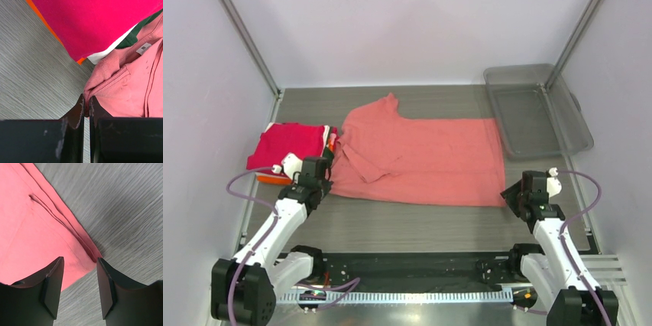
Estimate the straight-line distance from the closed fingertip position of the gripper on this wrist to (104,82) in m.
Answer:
0.032

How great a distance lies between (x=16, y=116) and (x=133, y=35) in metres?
0.196

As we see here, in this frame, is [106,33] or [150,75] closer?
[106,33]

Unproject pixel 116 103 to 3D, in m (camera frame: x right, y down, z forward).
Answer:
(0.055, 0.035, 0.206)

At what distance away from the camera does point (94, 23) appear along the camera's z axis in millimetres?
98

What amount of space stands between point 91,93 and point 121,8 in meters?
0.088

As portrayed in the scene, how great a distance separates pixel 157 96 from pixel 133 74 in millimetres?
81

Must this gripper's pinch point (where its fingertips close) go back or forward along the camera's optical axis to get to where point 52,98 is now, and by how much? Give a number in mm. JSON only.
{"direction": "forward", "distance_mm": 59}

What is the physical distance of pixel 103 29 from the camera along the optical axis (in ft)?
0.326

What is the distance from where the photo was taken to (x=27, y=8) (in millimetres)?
180

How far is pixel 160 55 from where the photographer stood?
0.222m

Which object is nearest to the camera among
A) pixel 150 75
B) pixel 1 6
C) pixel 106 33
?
pixel 106 33

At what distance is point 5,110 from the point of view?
0.195 m

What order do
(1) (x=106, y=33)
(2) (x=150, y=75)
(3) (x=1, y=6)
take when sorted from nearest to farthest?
(1) (x=106, y=33) → (3) (x=1, y=6) → (2) (x=150, y=75)

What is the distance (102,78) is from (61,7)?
92mm

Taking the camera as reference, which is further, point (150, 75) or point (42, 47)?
point (150, 75)

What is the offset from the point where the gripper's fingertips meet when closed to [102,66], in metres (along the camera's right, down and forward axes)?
(0.017, -0.038, 0.010)

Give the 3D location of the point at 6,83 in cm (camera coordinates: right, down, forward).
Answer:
(-10.2, 0.3, 19.0)

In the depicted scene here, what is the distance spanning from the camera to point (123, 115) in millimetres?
217

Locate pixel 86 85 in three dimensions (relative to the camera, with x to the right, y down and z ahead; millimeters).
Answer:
(6, 5, 153)

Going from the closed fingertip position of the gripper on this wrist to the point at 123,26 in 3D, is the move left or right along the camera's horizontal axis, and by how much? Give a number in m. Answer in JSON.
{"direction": "right", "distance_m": 0.025}

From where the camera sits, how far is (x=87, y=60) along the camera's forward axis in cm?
21.2

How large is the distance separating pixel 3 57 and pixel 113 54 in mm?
144

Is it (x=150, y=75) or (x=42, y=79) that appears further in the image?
(x=150, y=75)

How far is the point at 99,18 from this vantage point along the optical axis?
96mm

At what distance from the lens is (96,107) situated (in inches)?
4.10

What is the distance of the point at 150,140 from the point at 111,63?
0.140 meters
